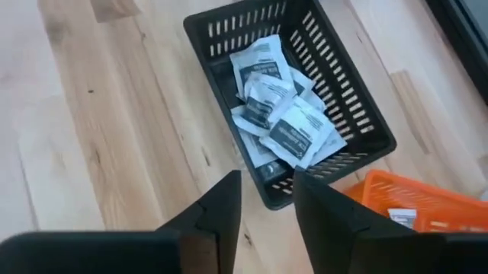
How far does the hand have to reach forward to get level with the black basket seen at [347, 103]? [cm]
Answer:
approximately 10.9 centimeters
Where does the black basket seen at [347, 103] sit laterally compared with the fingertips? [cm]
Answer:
right: 7.6 centimeters
